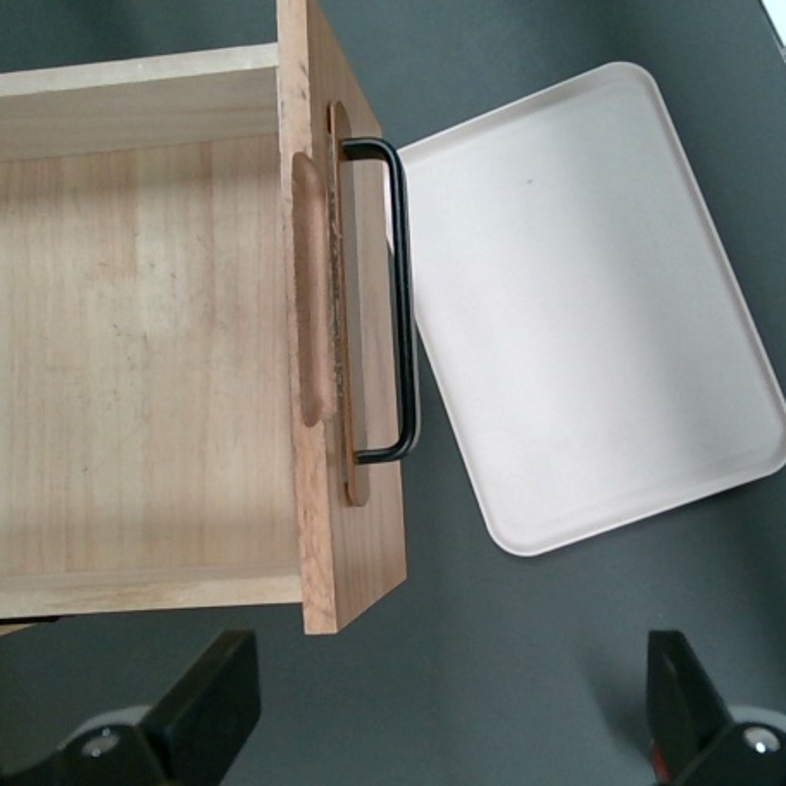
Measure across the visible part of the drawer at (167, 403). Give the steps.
Actual size ≈ 28.3 cm
Endpoints: (167, 56), (167, 607)
Apparent size = 607 − 56 = 551 px
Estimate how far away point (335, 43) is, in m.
0.351
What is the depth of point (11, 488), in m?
0.408
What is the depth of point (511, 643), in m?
0.568
